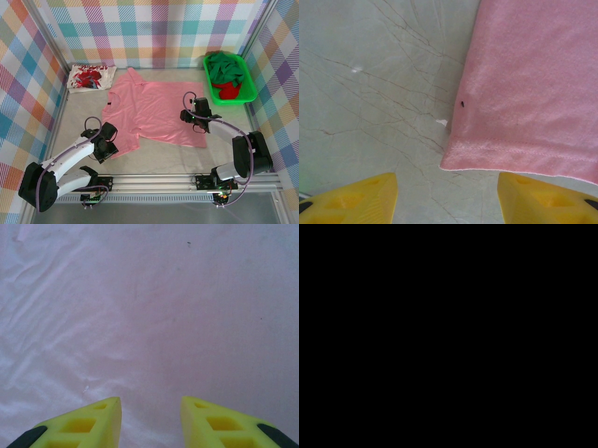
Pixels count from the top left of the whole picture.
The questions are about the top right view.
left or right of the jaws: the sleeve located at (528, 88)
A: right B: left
A: right
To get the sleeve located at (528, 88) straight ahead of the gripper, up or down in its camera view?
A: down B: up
B: up
